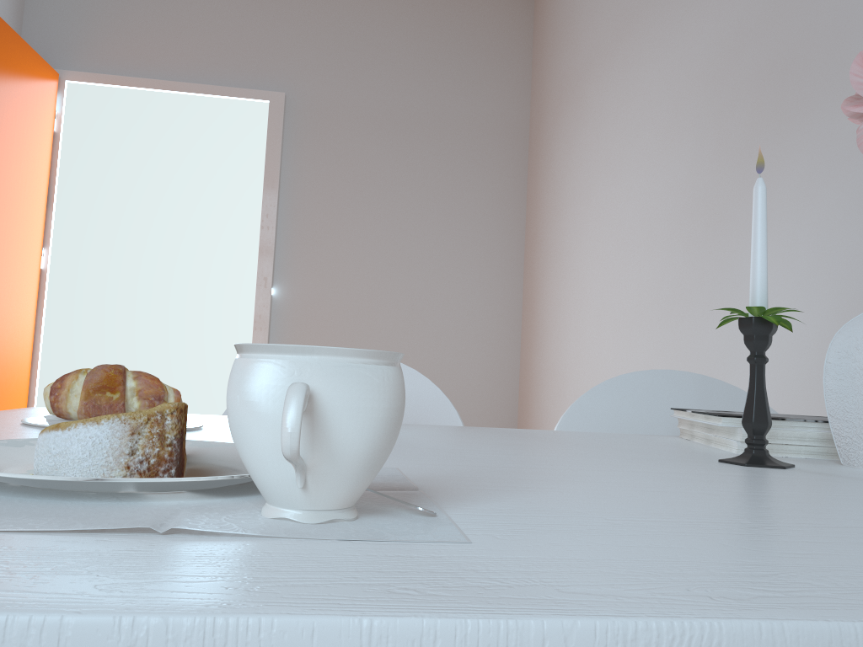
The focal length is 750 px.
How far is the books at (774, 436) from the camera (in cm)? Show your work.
Edge pixels: (679, 427), (832, 435)
Actual size ≈ 18.4 cm
Size in pixels = √((832 - 679)² + (435 - 427)²) = 153 px
Distance from the camera = focal length × actual size / size in pixels = 750 × 18.4 / 153 = 90.2 cm
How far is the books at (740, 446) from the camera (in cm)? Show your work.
Edge pixels: (682, 438), (837, 451)
Actual size ≈ 18.8 cm
Size in pixels = √((837 - 682)² + (451 - 438)²) = 156 px
Distance from the camera = focal length × actual size / size in pixels = 750 × 18.8 / 156 = 90.4 cm
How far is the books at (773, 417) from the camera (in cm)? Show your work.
Edge pixels: (674, 412), (828, 421)
Actual size ≈ 18.7 cm
Size in pixels = √((828 - 674)² + (421 - 412)²) = 154 px
Distance from the camera = focal length × actual size / size in pixels = 750 × 18.7 / 154 = 91.1 cm
